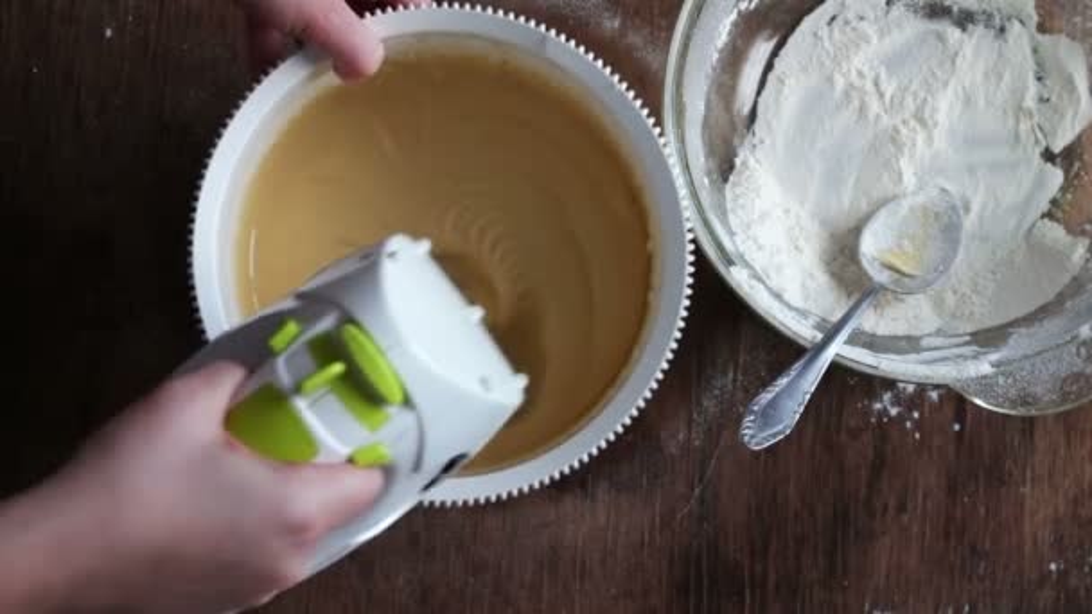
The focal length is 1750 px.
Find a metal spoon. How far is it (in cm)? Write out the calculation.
Pixel: (891, 268)
Opposite edges: (748, 446), (951, 192)
Apparent span = √((951 − 748)² + (446 − 192)²) = 325 px
Actual span ≈ 14.9 cm
Distance from the camera = focal length × actual span ÷ apparent span = 1750 × 14.9 ÷ 325 = 80.2 cm
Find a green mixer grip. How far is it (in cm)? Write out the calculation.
Pixel: (272, 426)
Opposite edges: (237, 404), (313, 456)
Apparent span = √((313 − 237)² + (456 − 404)²) = 92 px
Actual span ≈ 3.2 cm
Distance from the camera = focal length × actual span ÷ apparent span = 1750 × 3.2 ÷ 92 = 60.9 cm
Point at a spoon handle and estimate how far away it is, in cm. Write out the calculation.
Pixel: (798, 383)
Opposite edges: (748, 446), (879, 286)
Apparent span = √((879 − 748)² + (446 − 286)²) = 207 px
Actual span ≈ 9.0 cm
Distance from the camera = focal length × actual span ÷ apparent span = 1750 × 9.0 ÷ 207 = 76.1 cm
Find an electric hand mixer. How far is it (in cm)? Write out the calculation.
Pixel: (372, 379)
Opposite edges: (182, 368), (523, 376)
Apparent span = √((523 − 182)² + (376 − 368)²) = 341 px
Actual span ≈ 12.2 cm
Distance from the camera = focal length × actual span ÷ apparent span = 1750 × 12.2 ÷ 341 = 62.6 cm
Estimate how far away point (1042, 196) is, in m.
0.825
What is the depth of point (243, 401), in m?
0.612
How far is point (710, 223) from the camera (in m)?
0.778
